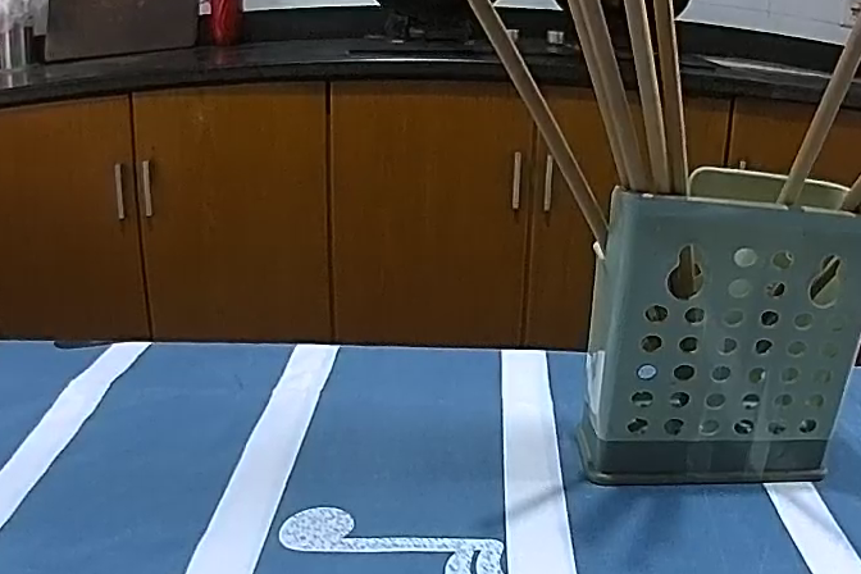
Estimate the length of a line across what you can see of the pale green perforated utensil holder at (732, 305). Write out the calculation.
Real size ~ 15.3 cm
Opposite edges: (719, 480), (753, 174)
Size in pixels = sqrt((753 - 719)**2 + (480 - 174)**2) = 308 px
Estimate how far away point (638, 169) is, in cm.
30.2
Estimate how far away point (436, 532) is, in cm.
33.6
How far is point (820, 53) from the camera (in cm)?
186.5
